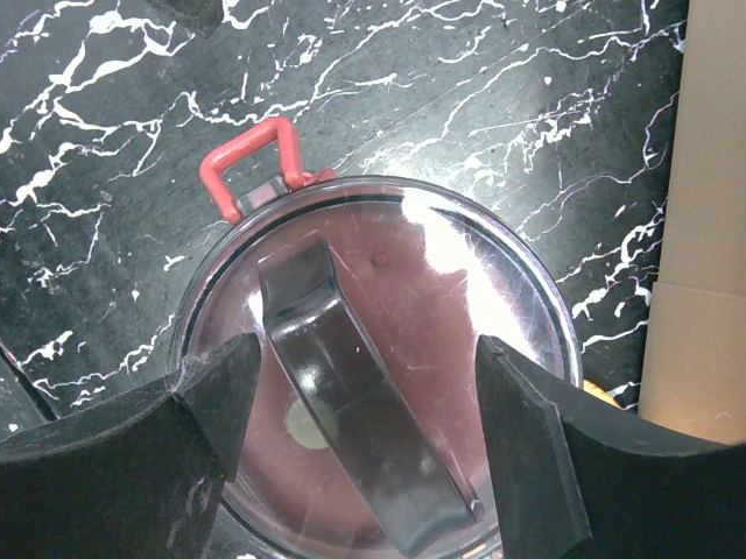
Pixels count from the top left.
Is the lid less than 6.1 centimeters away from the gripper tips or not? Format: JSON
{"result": true}
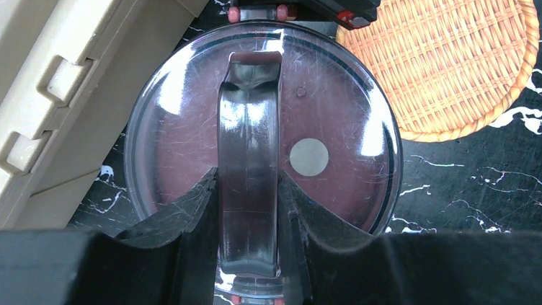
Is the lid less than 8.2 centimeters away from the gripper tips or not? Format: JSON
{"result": true}
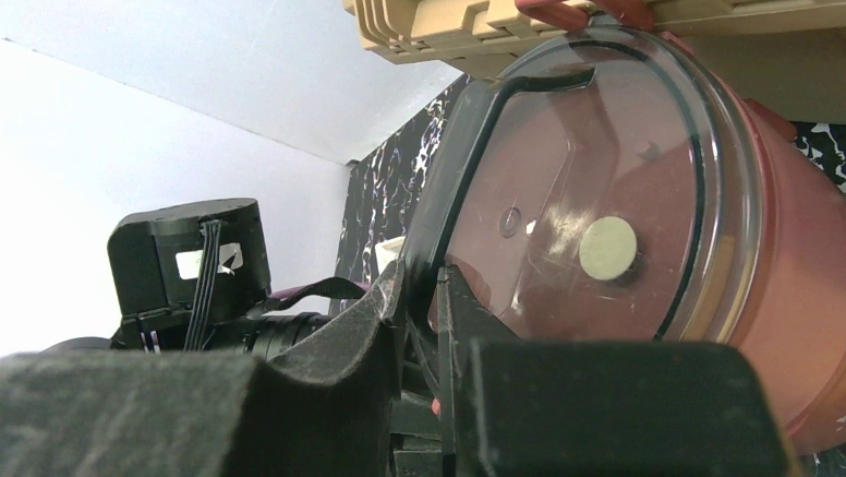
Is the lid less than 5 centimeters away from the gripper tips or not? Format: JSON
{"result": false}
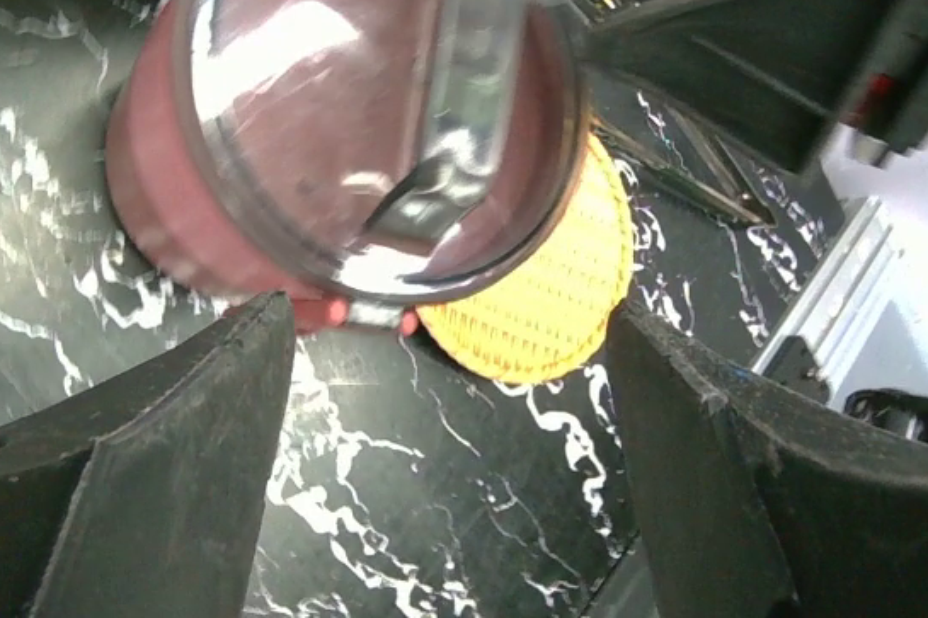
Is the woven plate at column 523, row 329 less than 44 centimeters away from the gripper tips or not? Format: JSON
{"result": true}
